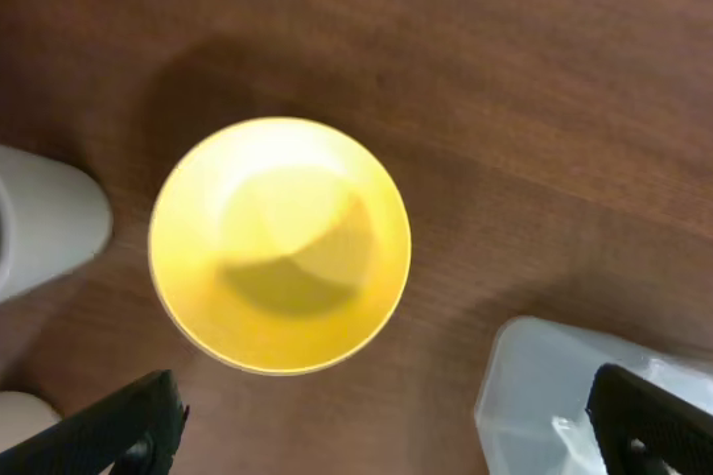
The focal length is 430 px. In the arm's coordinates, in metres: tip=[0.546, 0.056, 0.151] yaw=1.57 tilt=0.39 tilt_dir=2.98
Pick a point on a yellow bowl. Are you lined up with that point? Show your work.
Yellow bowl: at (279, 232)
Where the gripper would land: (372, 283)
Gap right in the image: about -0.052 m
Gap up in the image: about 0.026 m
Image right, in the arm's axes = (cos(yaw), sin(yaw)) = (cos(1.57), sin(1.57)) = (0.001, 1.000)
Image up, in the arm's axes = (-sin(yaw), cos(yaw)) = (-1.000, 0.001)
Move = gap right * image right + gap up * image up = -0.052 * (0.001, 1.000) + 0.026 * (-1.000, 0.001) = (-0.026, -0.052) m
Goal = tip + move = (0.546, 0.056) + (-0.026, -0.052) = (0.520, 0.004) m
Length of the move = sqrt((-0.026)^2 + (-0.052)^2) = 0.058 m
Lined up (within 0.02 m)? 0.058 >= 0.02, so no
